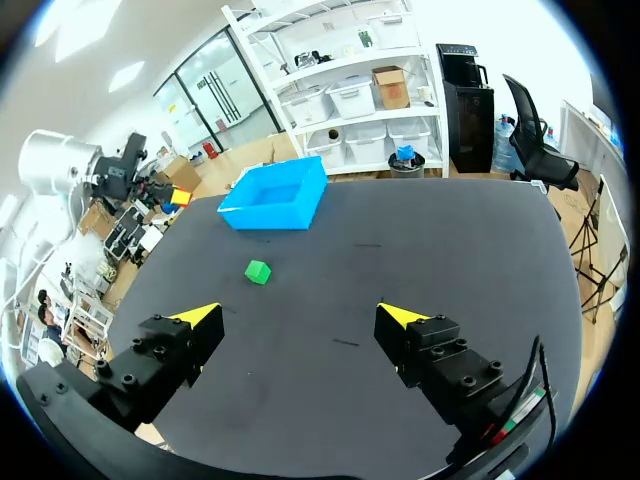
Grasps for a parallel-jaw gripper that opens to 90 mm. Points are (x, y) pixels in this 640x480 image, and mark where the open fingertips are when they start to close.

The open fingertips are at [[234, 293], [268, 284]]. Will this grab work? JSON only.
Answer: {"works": false, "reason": "slips"}

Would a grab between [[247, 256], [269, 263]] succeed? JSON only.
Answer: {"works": false, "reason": "slips"}

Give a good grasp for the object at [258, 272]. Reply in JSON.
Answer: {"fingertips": [[250, 291], [270, 259]]}

